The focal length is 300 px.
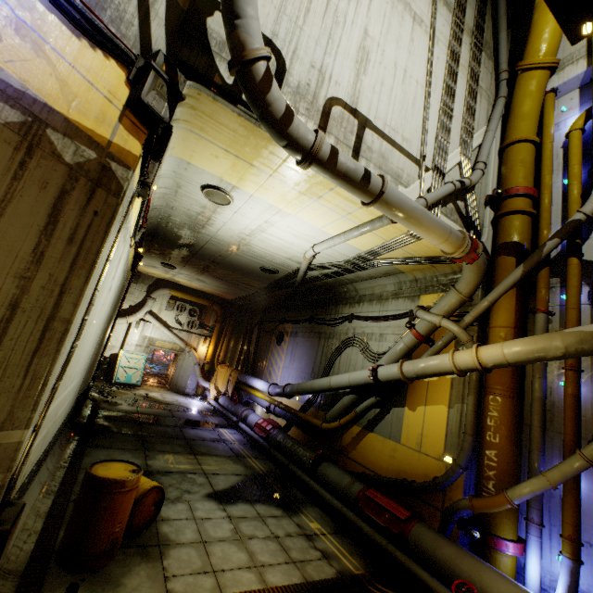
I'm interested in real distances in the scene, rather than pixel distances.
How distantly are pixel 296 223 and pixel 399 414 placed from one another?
6334mm

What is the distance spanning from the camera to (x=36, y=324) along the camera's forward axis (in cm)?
320

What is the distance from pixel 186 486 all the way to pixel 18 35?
8404mm

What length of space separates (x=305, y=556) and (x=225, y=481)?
3.23 metres

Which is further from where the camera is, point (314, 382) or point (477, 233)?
point (314, 382)

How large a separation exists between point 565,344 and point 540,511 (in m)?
3.35

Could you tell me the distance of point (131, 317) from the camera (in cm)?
1883

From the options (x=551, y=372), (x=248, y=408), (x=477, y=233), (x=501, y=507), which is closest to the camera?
(x=501, y=507)

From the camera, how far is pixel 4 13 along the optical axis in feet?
8.99

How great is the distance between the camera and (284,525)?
21.5 feet

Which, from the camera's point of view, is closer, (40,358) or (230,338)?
(40,358)

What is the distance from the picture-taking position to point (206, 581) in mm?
4465

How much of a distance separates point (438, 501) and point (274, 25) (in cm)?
1062

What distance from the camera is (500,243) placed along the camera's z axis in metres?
7.56

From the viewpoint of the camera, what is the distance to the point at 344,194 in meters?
6.44

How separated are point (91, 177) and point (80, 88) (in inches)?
37.1

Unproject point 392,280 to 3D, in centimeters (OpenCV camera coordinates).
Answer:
(341, -58, 1053)

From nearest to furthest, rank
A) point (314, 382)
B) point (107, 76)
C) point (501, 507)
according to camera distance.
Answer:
point (107, 76) → point (501, 507) → point (314, 382)

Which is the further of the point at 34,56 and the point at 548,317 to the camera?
the point at 548,317

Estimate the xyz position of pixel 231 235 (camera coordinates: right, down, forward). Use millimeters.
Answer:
(-2243, -2084, 10180)

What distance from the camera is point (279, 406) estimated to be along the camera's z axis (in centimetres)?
1262

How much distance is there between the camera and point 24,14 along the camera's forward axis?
9.40 ft

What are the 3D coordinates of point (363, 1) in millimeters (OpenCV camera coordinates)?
(1467, -6446, 6477)
